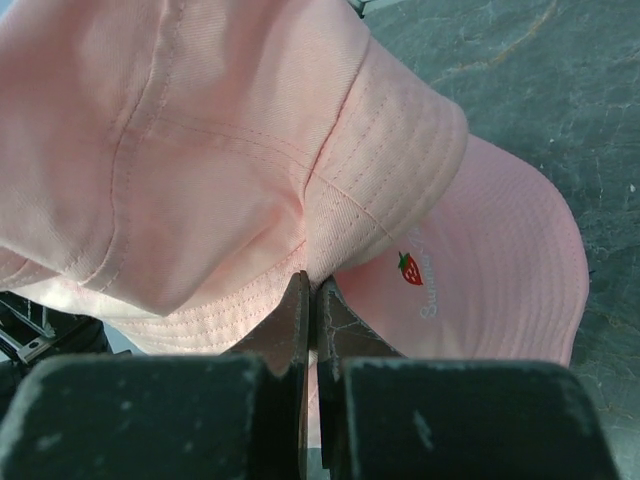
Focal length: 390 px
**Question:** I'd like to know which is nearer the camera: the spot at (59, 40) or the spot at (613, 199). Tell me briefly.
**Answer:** The spot at (59, 40), it seems.

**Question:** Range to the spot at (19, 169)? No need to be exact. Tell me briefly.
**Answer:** Maybe 12 cm.

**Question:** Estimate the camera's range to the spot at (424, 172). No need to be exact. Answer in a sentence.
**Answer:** It's about 13 cm away.

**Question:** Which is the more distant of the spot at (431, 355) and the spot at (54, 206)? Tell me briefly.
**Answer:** The spot at (431, 355), I'd say.

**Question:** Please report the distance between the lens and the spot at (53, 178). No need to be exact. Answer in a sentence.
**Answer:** I'd say 13 cm.

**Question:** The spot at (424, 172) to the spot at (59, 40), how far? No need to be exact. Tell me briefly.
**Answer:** About 12 cm.

